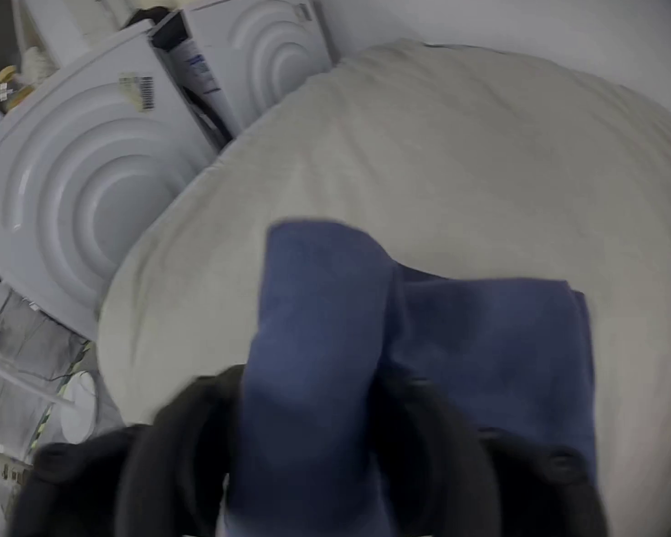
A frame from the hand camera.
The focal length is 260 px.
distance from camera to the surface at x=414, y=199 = 235 millimetres
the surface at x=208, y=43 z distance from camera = 403 millimetres
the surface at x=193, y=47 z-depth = 389 millimetres
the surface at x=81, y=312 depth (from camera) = 368 millimetres
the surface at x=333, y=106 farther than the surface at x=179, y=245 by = 122 millimetres
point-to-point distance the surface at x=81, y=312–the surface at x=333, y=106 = 667 millimetres
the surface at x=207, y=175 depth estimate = 364 millimetres
